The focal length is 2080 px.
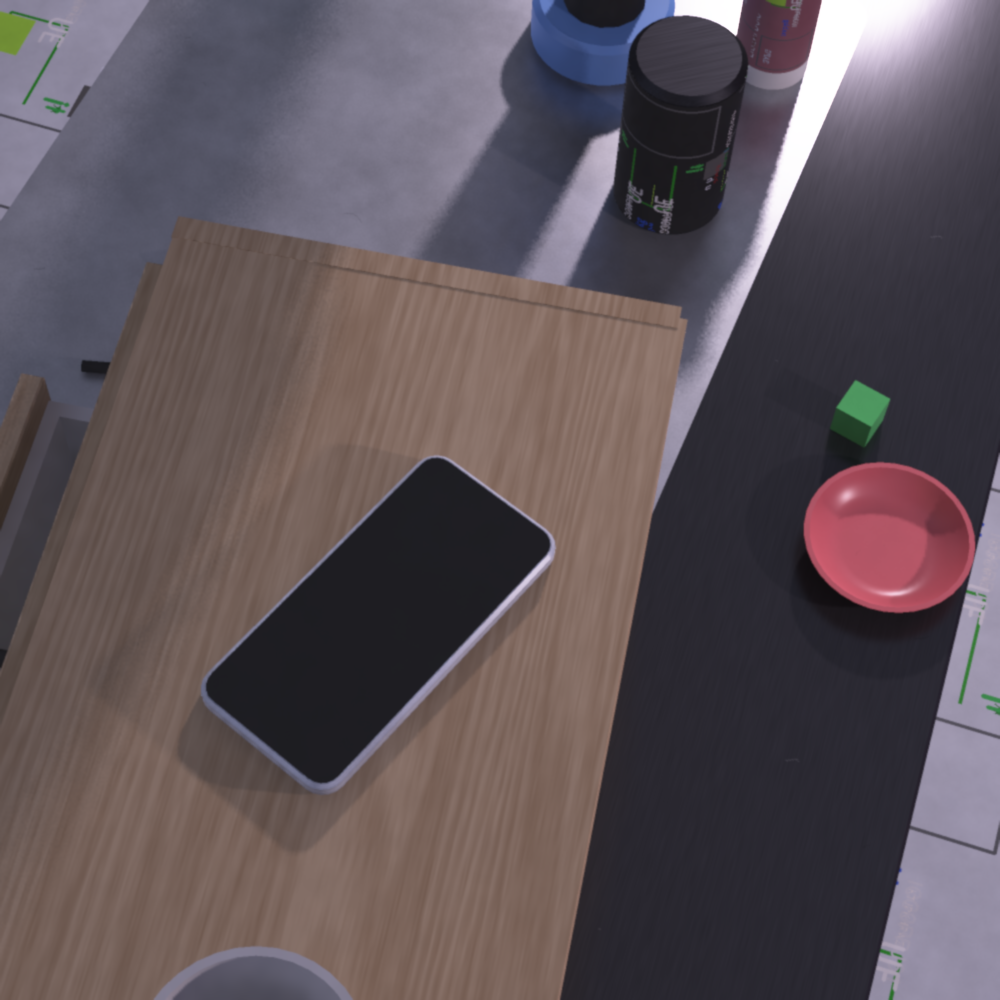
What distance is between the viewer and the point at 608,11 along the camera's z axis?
124.9cm

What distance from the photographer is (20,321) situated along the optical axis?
1.185 meters

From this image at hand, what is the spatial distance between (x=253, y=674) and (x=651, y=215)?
50.5cm

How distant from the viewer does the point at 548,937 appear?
762mm

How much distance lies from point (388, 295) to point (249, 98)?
1.357ft

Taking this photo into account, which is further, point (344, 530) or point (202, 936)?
point (344, 530)

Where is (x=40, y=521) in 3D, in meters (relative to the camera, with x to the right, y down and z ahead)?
(-0.231, 0.011, 1.044)

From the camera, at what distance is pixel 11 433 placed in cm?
101.4

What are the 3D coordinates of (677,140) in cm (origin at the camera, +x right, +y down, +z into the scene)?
(9.8, -19.9, 114.9)

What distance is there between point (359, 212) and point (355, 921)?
57.0cm

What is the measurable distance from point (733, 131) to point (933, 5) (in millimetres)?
239

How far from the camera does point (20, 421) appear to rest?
101.8 centimetres

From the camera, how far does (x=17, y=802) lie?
78.2 cm

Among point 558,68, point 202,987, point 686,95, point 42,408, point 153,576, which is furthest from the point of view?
point 558,68

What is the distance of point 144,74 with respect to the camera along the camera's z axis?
4.194ft

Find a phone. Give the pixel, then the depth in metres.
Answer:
(377, 624), 0.814 metres

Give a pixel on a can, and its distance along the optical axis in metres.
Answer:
[678,123], 1.137 metres

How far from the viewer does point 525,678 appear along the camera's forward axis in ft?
2.669

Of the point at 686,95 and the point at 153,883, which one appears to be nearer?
the point at 153,883
